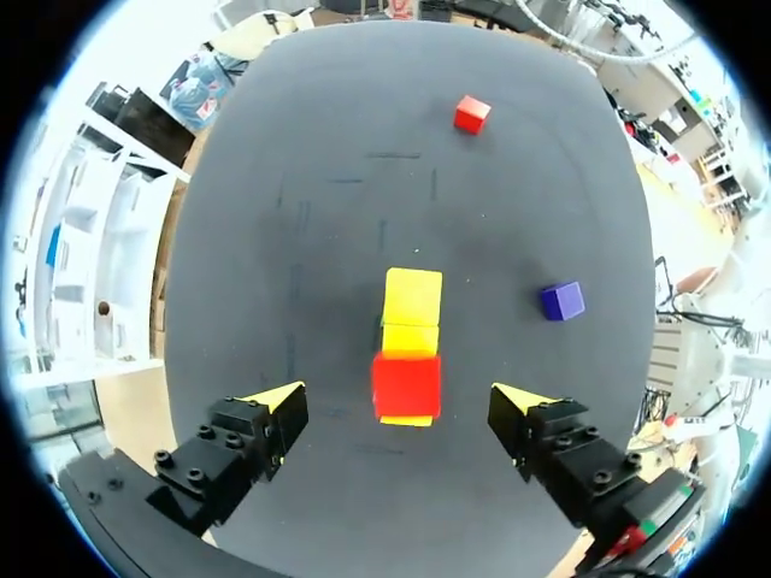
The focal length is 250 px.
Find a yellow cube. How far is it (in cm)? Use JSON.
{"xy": [413, 289], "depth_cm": 14.1}
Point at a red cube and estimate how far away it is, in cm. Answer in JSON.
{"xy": [472, 113], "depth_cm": 20.9}
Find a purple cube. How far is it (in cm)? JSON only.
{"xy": [563, 300], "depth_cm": 19.2}
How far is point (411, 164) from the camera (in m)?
0.238
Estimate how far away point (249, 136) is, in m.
0.252
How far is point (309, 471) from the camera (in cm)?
22.0
